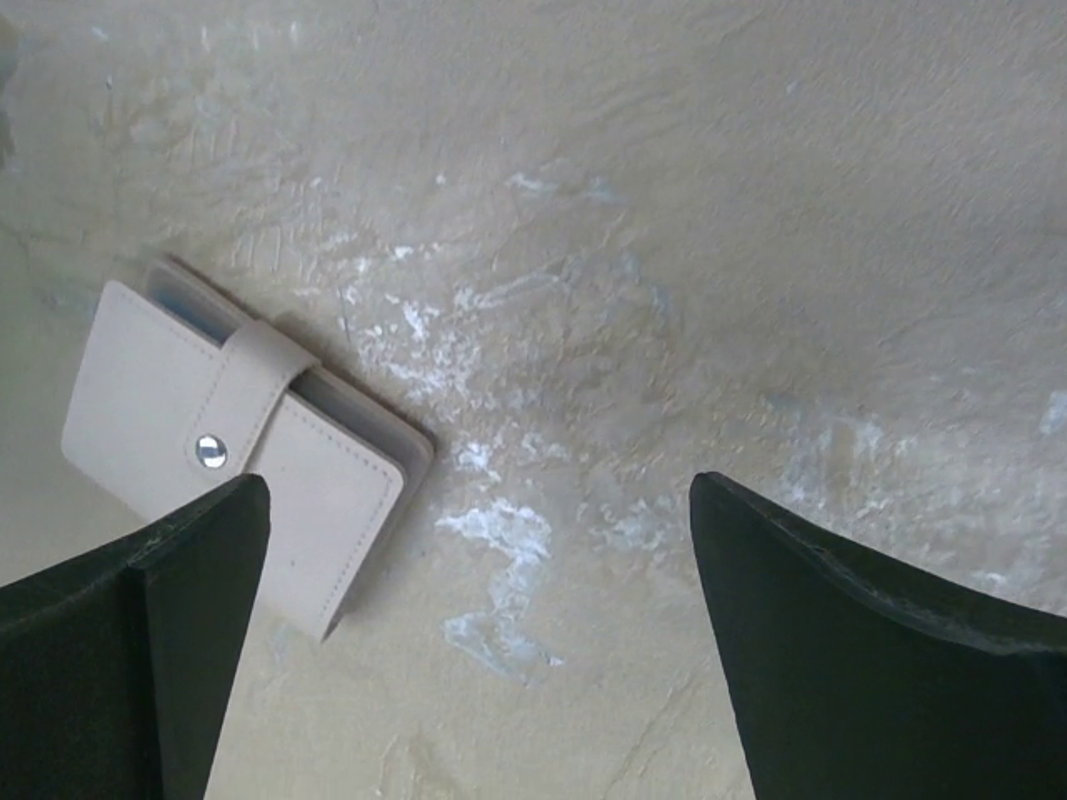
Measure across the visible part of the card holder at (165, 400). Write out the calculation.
True span ≈ 10.7 cm
Edges: (89, 338), (382, 547)
Span in the image = √((382 − 89)² + (547 − 338)²) = 360 px
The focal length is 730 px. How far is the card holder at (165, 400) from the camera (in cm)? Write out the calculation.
Depth = focal length × true span ÷ span in the image = 730 × 10.7 ÷ 360 = 21.7 cm
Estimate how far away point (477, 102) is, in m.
0.174
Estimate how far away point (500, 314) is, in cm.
18.8
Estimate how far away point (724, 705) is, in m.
0.200
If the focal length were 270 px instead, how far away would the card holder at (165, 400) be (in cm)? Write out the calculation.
Depth = focal length × true span ÷ span in the image = 270 × 10.7 ÷ 360 = 8.0 cm
